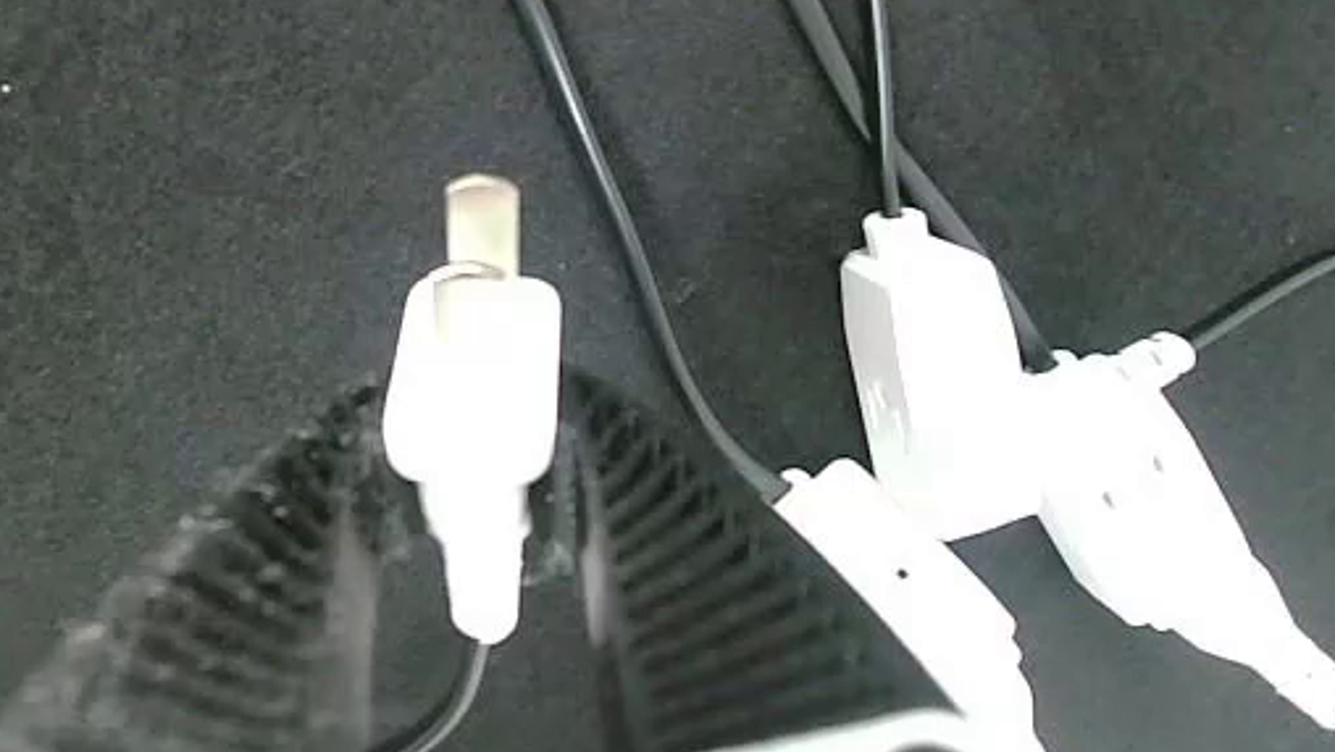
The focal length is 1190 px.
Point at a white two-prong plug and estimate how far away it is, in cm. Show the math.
Pixel: (479, 356)
Edge pixels: (386, 391), (556, 425)
Size in the image = sqrt((556 - 386)^2 + (425 - 391)^2) = 173 px
Physical size: about 1.8 cm
Distance from the camera = focal length * physical size / size in the image = 1190 * 1.8 / 173 = 12.4 cm
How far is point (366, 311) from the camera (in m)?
0.20
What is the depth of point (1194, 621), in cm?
22.2
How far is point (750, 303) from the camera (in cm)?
21.6
